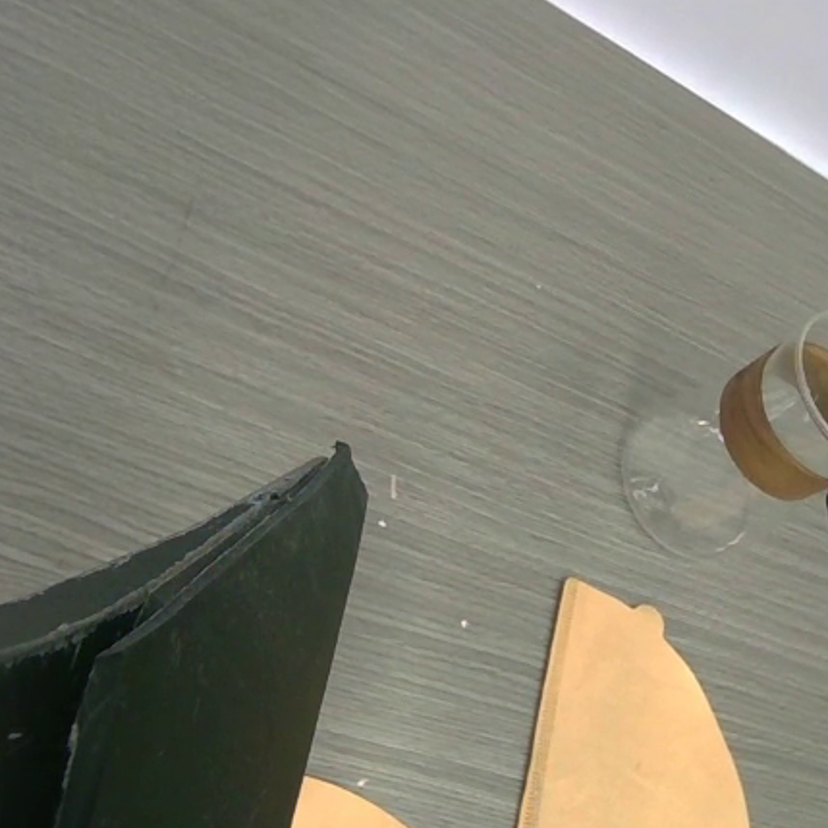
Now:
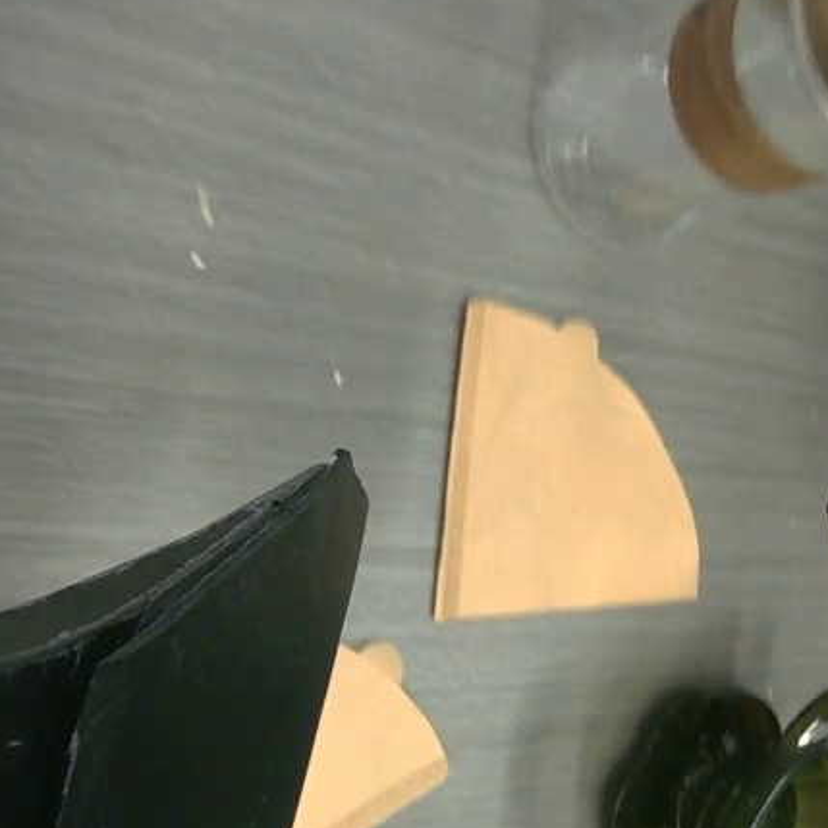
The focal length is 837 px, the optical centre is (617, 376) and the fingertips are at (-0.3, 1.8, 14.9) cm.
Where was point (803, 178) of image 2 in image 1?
[817, 483]
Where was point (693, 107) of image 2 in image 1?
[737, 436]
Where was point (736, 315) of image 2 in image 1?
[778, 619]
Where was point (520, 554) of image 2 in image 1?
[591, 801]
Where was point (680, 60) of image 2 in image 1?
[727, 406]
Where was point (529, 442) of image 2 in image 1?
[605, 700]
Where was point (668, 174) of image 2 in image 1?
[721, 498]
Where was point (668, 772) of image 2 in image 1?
out of view
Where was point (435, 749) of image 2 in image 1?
out of view
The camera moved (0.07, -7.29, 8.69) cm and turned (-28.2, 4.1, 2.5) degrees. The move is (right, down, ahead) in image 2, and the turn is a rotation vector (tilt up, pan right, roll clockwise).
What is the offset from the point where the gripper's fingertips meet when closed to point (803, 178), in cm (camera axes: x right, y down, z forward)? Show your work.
Same point in image 1: (817, 483)
Lens distortion: small
With the camera's turn undone = (817, 483) rotated by (28.2, -4.1, -2.5) degrees = (759, 49)
Disparity in y = 49 − 178 = -129 px
Pixels from centre = 49 − 376 = -327 px
Depth = (focal length × move down − pixels from centre × move ahead) / disparity = (837 × (-7.29) − (-327) × 8.69) / (-129) = (-6101.73 − (-2841.63)) / (-129) = -3260.1 / (-129) = 25.3 cm
Right of the camera = (x − centre x) × depth / focal length = (803 − 617) × 25.3 / 837 = 5.6 cm
Down from the camera = (y − centre y) × depth / focal length = (178 − 376) × 25.3 / 837 = -6.0 cm
From the fingertips = (right, down, depth) − fingertips = (5.6, -6.0, 25.3) − (-0.3, 1.8, 14.9) = (5.9, -7.8, 10.4) cm
Is that point where the fingertips would close? no
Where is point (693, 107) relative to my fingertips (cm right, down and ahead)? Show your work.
Same point in image 1: (737, 436)
Lens distortion: small
With the camera's turn undone = (737, 436) rotated by (28.2, -4.1, -2.5) degrees = (677, -2)
Disparity in y = -2 − 107 = -109 px
Pixels from centre = -2 − 376 = -378 px
Depth = (focal length × move down − pixels from centre × move ahead) / disparity = (837 × (-7.29) − (-378) × 8.69) / (-109) = (-6101.73 − (-3284.82)) / (-109) = -2816.91 / (-109) = 25.8 cm
Right of the camera = (x − centre x) × depth / focal length = (693 − 617) × 25.8 / 837 = 2.3 cm
Down from the camera = (y − centre y) × depth / focal length = (107 − 376) × 25.8 / 837 = -8.3 cm
From the fingertips = (right, down, depth) − fingertips = (2.3, -8.3, 25.8) − (-0.3, 1.8, 14.9) = (2.6, -10.1, 10.9) cm
Is that point where the fingertips would close? no
